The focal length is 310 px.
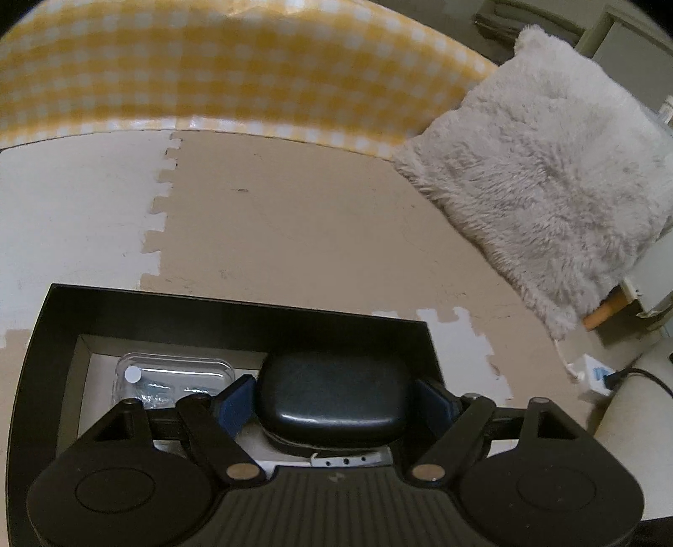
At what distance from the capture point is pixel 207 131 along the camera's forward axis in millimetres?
333

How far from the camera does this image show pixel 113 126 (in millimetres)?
274

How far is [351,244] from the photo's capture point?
0.295 m

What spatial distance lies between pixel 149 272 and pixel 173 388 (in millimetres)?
93

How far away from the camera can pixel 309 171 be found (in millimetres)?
349

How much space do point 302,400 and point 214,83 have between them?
14.11 inches

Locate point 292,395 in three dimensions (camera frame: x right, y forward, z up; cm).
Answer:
(-2.0, 14.5, -4.2)

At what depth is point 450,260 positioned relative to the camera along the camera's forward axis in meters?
0.345

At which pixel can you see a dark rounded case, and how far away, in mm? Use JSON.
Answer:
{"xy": [332, 391], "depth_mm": 148}

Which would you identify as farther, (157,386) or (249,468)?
(157,386)

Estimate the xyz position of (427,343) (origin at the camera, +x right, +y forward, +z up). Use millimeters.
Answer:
(48, 158, -20)

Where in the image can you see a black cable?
(612,379)

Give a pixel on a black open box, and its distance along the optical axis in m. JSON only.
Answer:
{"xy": [235, 312], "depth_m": 0.139}

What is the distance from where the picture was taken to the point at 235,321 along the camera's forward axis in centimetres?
14.4

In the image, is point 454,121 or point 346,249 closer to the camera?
point 346,249

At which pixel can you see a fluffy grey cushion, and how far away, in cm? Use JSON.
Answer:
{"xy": [547, 177], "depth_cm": 28.8}

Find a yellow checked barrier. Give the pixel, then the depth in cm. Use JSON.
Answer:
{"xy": [235, 72], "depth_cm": 27.3}

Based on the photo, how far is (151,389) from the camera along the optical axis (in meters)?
0.153

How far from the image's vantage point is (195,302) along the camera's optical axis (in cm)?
12.9

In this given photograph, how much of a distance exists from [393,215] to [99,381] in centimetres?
33.3

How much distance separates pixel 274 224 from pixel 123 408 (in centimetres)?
22.0

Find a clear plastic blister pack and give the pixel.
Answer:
[176, 373]

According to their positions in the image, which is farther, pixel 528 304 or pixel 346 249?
pixel 528 304
